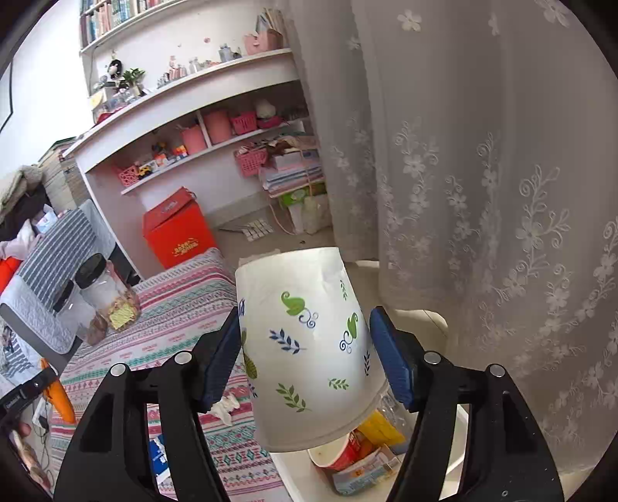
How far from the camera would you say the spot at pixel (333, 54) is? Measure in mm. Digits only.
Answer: 406
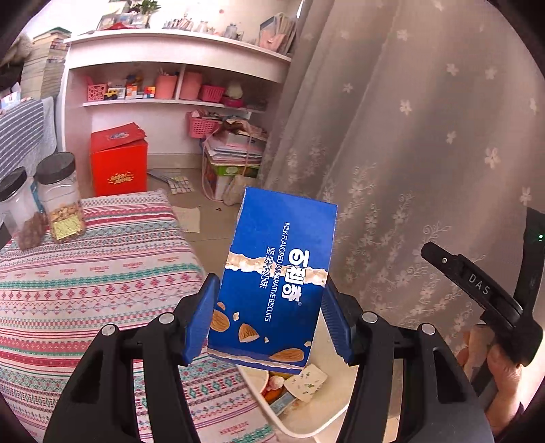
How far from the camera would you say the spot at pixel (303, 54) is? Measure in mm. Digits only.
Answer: 550
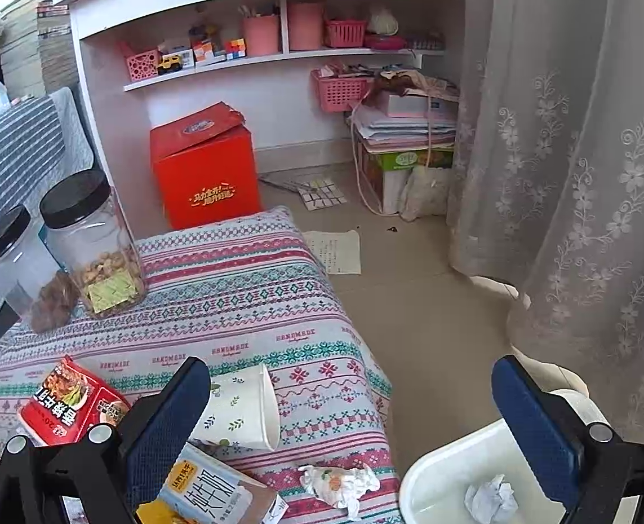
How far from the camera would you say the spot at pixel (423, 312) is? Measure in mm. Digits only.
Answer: 710
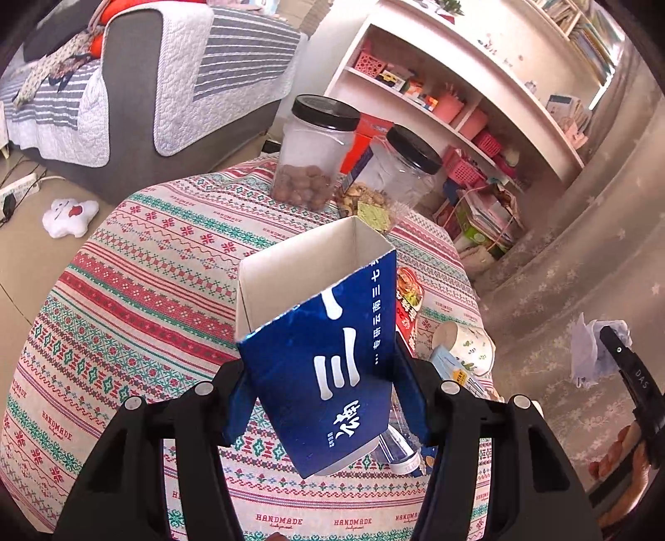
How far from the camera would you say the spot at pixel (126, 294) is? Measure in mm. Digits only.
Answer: 193
